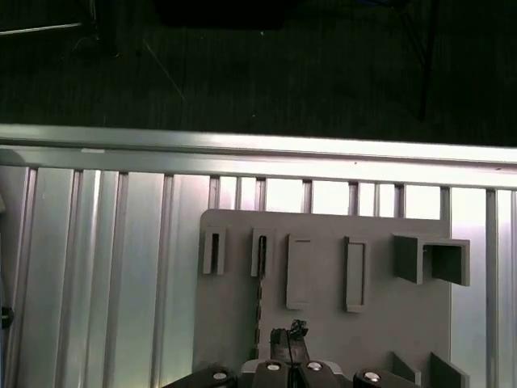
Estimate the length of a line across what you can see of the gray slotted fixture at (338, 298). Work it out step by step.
True size ≈ 20.9 cm
Edge pixels: (197, 291), (450, 304)
Size in pixels = √((450 − 197)² + (304 − 291)²) = 253 px
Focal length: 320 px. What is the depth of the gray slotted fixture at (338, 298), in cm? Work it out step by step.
Distance from the camera = focal length × true size / size in pixels = 320 × 20.9 / 253 = 26.4 cm
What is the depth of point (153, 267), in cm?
26.6
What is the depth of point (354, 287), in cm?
25.2
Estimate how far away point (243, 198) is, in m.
0.27
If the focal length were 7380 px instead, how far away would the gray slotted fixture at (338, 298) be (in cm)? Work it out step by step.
Distance from the camera = focal length × true size / size in pixels = 7380 × 20.9 / 253 = 609.7 cm
